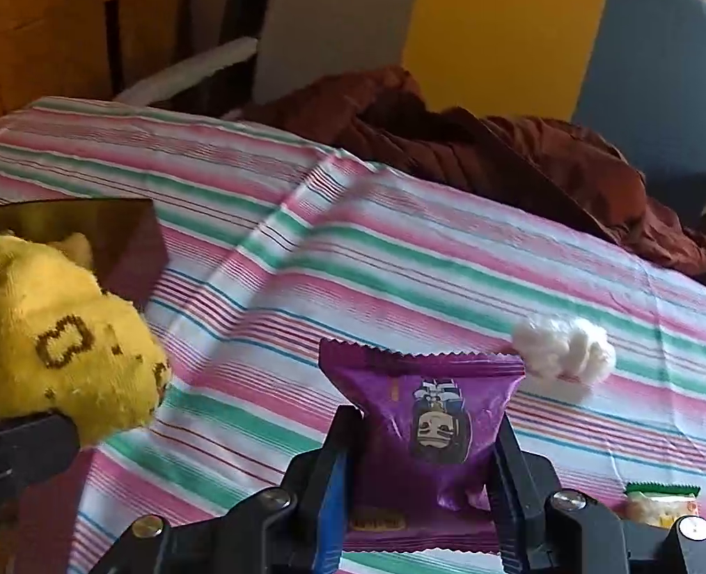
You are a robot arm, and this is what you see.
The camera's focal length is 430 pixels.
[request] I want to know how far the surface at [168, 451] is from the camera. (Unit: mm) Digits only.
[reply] 212
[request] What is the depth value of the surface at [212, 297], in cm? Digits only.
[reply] 29.6
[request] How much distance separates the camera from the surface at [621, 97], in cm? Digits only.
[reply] 68.0
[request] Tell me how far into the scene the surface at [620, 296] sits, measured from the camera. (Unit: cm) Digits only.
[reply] 32.7
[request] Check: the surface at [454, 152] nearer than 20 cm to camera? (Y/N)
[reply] N
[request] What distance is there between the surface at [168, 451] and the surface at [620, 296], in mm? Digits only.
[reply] 370
